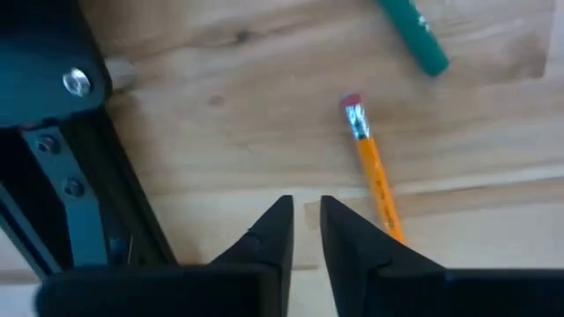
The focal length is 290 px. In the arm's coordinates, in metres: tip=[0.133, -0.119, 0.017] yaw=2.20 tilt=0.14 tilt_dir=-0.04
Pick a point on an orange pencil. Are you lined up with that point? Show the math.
Orange pencil: at (374, 167)
Spot straight below the gripper: (311, 177)
Offset right in the picture ≈ 0.026 m
Offset up in the picture ≈ 0.009 m
Picture right, in the arm's axes = (cos(yaw), sin(yaw)) = (cos(2.20), sin(2.20)) = (-0.589, 0.808)
Picture up, in the arm's axes = (-sin(yaw), cos(yaw)) = (-0.808, -0.589)
Move = offset right * picture right + offset up * picture up = 0.026 * (-0.589, 0.808) + 0.009 * (-0.808, -0.589) = (-0.023, 0.016) m
Goal = tip + move = (0.133, -0.119) + (-0.023, 0.016) = (0.110, -0.103) m
Distance to move = sqrt((-0.023)^2 + 0.016^2) = 0.028 m
Lined up (within 0.02 m)? 0.028 >= 0.02, so no
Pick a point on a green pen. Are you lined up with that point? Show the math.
Green pen: at (414, 35)
Spot straight below the gripper: (311, 177)
Offset right in the picture ≈ 0.033 m
Offset up in the picture ≈ 0.061 m
Picture right, in the arm's axes = (cos(yaw), sin(yaw)) = (cos(2.20), sin(2.20)) = (-0.589, 0.808)
Picture up, in the arm's axes = (-sin(yaw), cos(yaw)) = (-0.808, -0.589)
Move = offset right * picture right + offset up * picture up = 0.033 * (-0.589, 0.808) + 0.061 * (-0.808, -0.589) = (-0.069, -0.009) m
Goal = tip + move = (0.133, -0.119) + (-0.069, -0.009) = (0.064, -0.128) m
Distance to move = sqrt((-0.069)^2 + (-0.009)^2) = 0.070 m
Lined up (within 0.02 m)? 0.070 >= 0.02, so no
